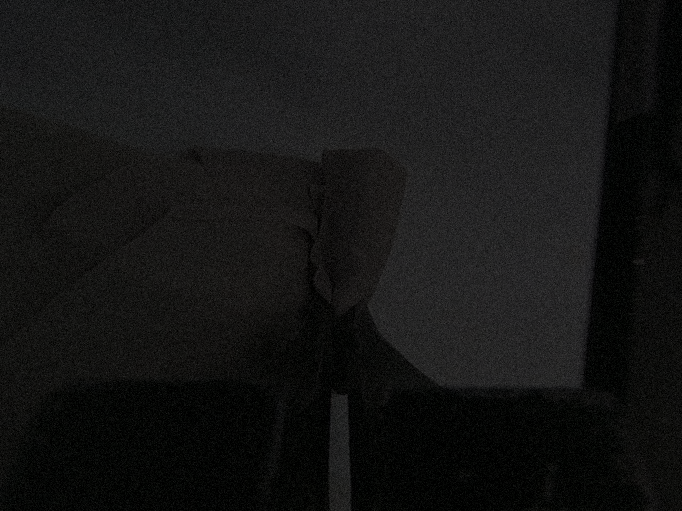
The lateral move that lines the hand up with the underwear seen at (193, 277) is 4.7 centimeters left.
